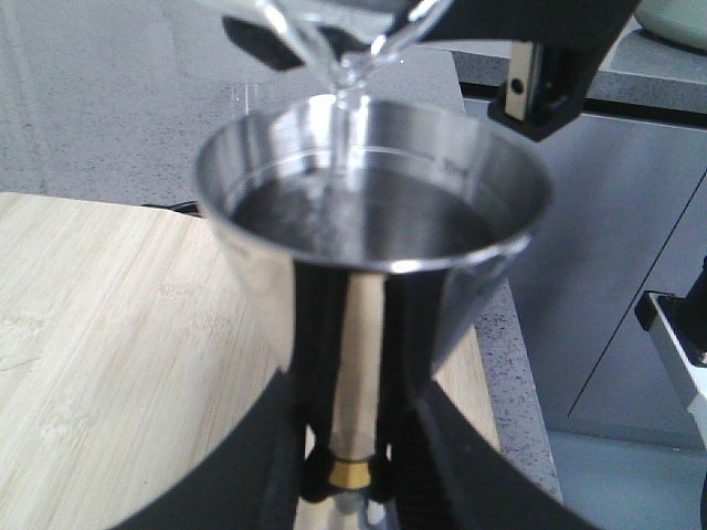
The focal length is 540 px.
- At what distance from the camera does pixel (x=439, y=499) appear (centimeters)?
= 7.0
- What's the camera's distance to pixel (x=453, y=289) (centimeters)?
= 6.3
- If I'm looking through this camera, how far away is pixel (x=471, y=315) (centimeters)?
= 7.5
